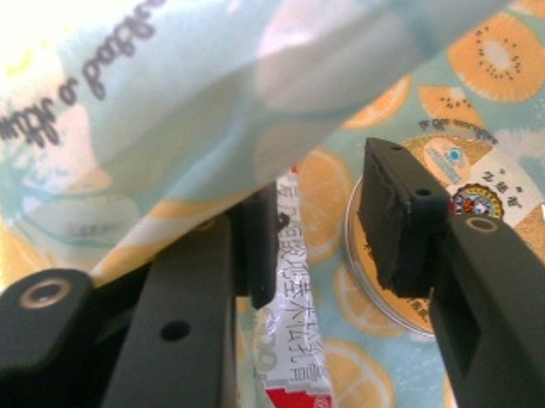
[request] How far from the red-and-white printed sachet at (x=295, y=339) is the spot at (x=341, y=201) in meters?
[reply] 0.057
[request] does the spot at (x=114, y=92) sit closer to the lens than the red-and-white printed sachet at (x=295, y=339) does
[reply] yes
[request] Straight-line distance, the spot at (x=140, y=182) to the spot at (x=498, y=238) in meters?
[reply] 0.074
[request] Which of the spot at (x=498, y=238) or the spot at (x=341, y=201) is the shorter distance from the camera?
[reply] spot at (x=498, y=238)
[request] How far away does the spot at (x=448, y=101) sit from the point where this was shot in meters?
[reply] 0.159
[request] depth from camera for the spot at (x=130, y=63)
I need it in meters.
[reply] 0.068
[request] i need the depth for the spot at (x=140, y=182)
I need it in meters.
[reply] 0.079
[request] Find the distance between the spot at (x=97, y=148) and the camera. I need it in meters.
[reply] 0.077
